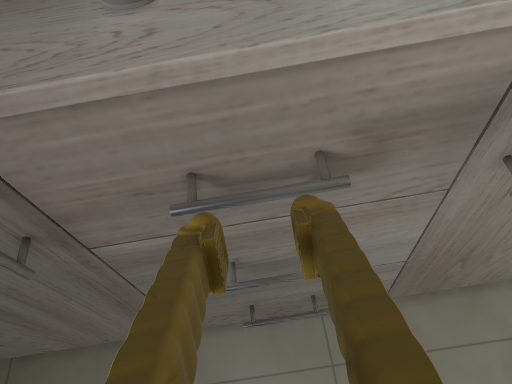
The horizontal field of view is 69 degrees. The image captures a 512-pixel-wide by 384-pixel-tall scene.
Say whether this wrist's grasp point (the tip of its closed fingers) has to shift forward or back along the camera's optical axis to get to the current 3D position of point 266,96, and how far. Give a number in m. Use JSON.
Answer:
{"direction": "forward", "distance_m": 0.063}

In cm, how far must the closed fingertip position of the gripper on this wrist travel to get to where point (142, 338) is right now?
12.1

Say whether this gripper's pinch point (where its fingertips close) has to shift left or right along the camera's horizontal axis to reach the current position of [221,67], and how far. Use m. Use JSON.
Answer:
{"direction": "left", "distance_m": 0.025}

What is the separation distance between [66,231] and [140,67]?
27.0 cm

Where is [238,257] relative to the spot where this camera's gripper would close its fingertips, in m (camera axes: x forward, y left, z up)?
(0.321, 0.028, -0.069)

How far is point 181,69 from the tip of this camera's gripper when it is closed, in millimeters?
124

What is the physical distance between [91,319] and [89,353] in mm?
295

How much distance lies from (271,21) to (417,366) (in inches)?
9.16

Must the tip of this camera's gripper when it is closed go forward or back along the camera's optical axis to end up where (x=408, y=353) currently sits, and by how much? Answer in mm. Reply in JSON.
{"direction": "back", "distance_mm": 142}

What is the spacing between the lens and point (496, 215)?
1.775ft

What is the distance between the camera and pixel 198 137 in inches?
12.81

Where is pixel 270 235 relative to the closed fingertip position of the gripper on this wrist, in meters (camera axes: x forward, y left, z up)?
(0.273, -0.018, -0.031)

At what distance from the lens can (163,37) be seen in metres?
0.260

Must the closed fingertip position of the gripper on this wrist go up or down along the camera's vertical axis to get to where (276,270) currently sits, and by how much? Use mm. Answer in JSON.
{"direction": "down", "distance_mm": 102}

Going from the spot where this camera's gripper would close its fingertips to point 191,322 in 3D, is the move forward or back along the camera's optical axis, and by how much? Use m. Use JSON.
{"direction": "back", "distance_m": 0.087}

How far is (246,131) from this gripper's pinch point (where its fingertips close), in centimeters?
12.5

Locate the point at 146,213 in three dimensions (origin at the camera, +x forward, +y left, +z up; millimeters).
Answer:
(419, 123, -24)

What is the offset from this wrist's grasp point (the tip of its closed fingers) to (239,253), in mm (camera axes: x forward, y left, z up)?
(309, 26, -61)

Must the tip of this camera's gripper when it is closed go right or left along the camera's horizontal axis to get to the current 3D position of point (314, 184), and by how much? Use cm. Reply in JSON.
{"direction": "right", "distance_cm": 5.1}

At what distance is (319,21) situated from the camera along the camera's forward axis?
0.249m
